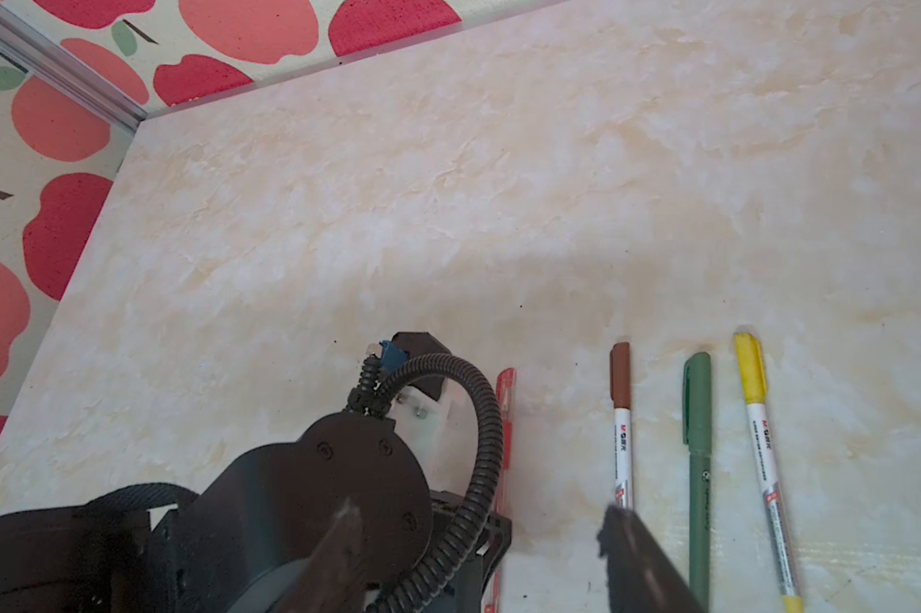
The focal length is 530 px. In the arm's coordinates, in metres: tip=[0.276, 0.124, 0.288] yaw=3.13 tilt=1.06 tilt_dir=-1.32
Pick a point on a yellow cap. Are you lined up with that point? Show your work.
Yellow cap: at (752, 365)
Where the gripper would land if lowered vertically: (672, 558)
Error right in the image ≈ 0.066 m
Error up in the image ≈ 0.096 m
Image right, in the arm's axes = (cos(yaw), sin(yaw)) = (cos(3.13), sin(3.13)) = (-1.000, 0.012)
Image up, in the arm's axes = (-sin(yaw), cos(yaw)) = (-0.012, -1.000)
Move = error right × image right + error up × image up = 0.066 × (-1.000, 0.012) + 0.096 × (-0.012, -1.000) = (-0.067, -0.095) m
Target = tip + move = (0.276, 0.124) + (-0.067, -0.095) = (0.209, 0.029) m
Length of the move = √((-0.067)² + (-0.095)²) = 0.116 m
Lined up (within 0.02 m)? 0.116 ≥ 0.02, so no
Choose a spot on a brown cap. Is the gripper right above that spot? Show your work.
Brown cap: at (620, 349)
Where the gripper would land if lowered vertically: (672, 558)
Error right in the image ≈ -0.012 m
Error up in the image ≈ 0.118 m
Image right, in the arm's axes = (cos(yaw), sin(yaw)) = (cos(3.13), sin(3.13)) = (-1.000, 0.012)
Image up, in the arm's axes = (-sin(yaw), cos(yaw)) = (-0.012, -1.000)
Move = error right × image right + error up × image up = -0.012 × (-1.000, 0.012) + 0.118 × (-0.012, -1.000) = (0.011, -0.118) m
Target = tip + move = (0.276, 0.124) + (0.011, -0.118) = (0.287, 0.006) m
Length of the move = √(0.011² + (-0.118)²) = 0.119 m
Lined up (within 0.02 m)? 0.119 ≥ 0.02, so no
